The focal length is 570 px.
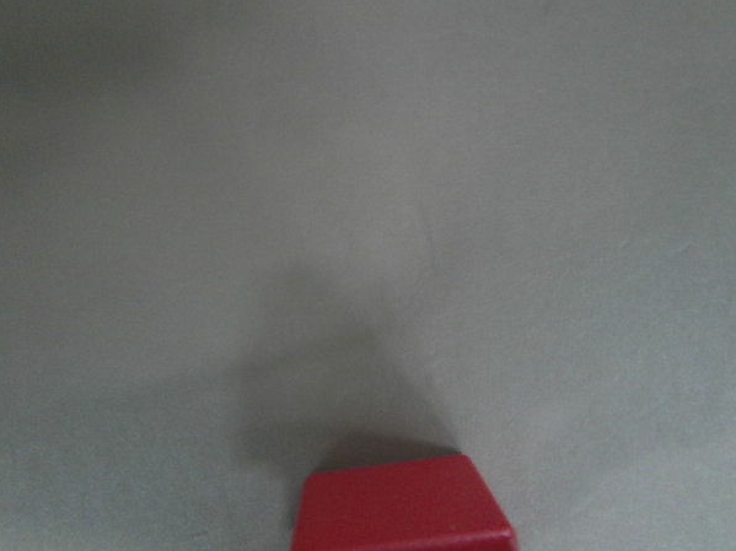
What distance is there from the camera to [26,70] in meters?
0.163

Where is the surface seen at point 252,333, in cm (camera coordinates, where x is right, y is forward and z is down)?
(-3.4, 16.8, 1.7)

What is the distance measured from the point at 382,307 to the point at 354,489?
0.167 ft

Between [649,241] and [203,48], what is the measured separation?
0.144 m

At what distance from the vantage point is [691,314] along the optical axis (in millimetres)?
173

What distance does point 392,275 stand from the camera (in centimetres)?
16.9

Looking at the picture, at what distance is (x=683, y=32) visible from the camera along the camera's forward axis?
171 millimetres

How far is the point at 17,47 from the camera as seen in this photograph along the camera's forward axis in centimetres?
16.2

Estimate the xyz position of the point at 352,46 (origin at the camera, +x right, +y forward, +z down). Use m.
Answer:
(-0.005, 0.167, -0.067)

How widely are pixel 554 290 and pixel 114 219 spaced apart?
0.131m

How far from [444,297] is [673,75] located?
9.6 centimetres

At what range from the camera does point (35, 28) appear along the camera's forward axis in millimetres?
162

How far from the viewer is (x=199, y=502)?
0.553 ft

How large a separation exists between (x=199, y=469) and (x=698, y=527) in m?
0.152

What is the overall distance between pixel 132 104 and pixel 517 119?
4.44 inches

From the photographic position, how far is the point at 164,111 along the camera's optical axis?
0.540 feet

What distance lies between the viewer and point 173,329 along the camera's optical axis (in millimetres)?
167

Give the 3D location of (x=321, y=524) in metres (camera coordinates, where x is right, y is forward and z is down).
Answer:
(-0.011, 0.135, 0.059)
